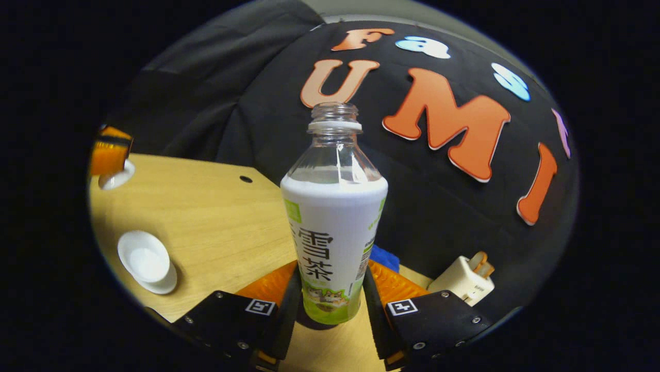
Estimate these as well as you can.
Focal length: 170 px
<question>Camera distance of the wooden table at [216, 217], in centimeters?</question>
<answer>27.1</answer>
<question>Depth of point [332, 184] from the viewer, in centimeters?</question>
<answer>6.8</answer>
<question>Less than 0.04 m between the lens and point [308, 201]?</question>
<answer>no</answer>
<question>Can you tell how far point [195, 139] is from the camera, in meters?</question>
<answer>0.609</answer>
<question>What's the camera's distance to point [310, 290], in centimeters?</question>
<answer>9.9</answer>
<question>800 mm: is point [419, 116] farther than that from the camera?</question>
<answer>no</answer>
